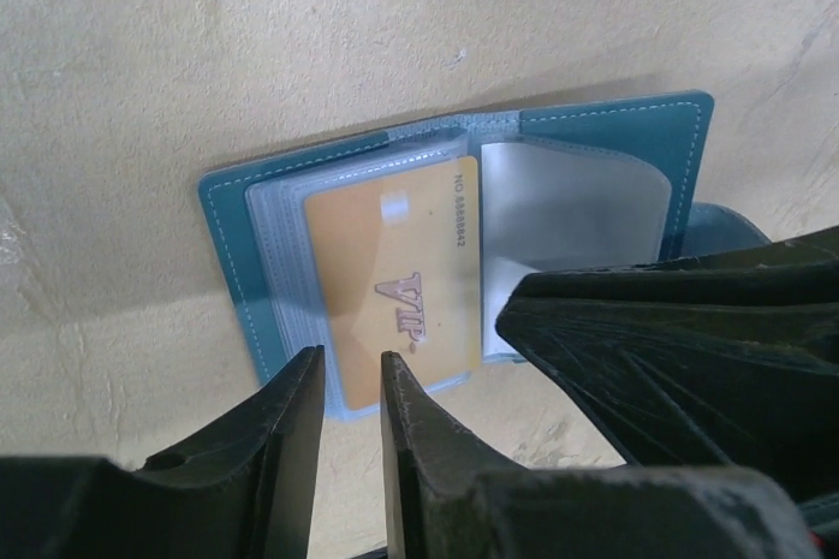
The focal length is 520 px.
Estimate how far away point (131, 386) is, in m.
0.173
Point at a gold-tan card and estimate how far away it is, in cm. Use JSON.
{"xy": [391, 222], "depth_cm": 16.0}
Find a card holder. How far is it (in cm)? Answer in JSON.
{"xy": [638, 135], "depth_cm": 16.1}
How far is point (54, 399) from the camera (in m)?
0.166
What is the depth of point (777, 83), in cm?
20.5
